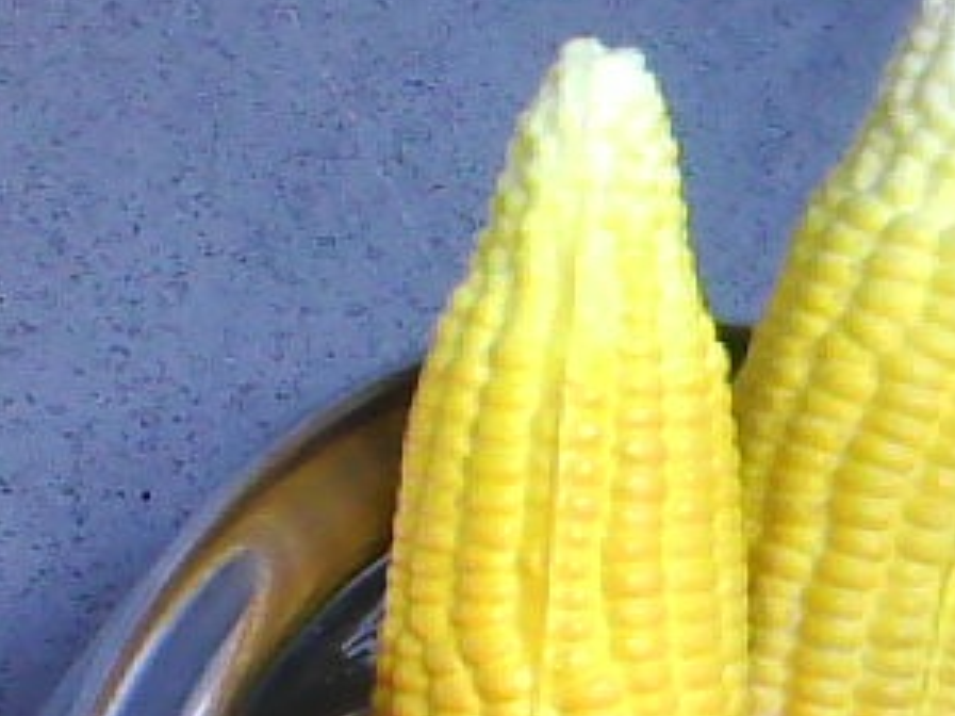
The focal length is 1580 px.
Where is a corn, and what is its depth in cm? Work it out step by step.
Position in the image: (566, 586)
Opposite edges: (377, 662), (745, 675)
Size in pixels = sqrt((745 - 377)^2 + (675 - 662)^2) = 368 px
Physical size: about 4.6 cm
Distance = focal length * physical size / size in pixels = 1580 * 4.6 / 368 = 19.7 cm
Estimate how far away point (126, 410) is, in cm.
37.2
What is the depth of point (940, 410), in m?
0.208
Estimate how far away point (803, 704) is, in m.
0.217
